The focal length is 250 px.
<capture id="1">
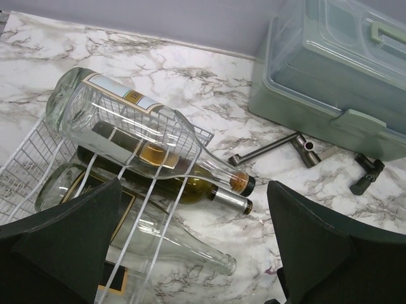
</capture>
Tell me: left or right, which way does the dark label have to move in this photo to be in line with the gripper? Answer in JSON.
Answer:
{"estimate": "right"}
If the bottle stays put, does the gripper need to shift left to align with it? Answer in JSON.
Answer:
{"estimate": true}
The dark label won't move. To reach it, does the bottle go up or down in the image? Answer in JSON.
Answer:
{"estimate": "down"}
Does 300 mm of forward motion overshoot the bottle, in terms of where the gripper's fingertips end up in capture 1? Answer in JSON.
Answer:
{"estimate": true}
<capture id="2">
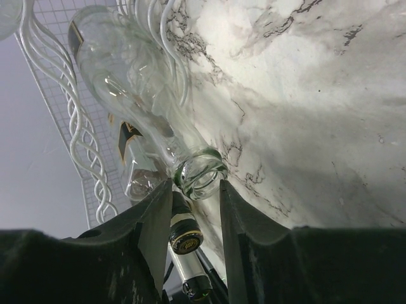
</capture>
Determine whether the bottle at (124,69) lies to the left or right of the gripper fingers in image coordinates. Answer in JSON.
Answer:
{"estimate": "left"}
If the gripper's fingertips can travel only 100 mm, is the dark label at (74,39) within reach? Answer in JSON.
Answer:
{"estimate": false}
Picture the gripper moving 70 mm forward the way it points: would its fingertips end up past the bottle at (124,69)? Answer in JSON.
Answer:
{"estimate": false}
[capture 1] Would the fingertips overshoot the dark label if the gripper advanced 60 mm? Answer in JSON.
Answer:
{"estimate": false}
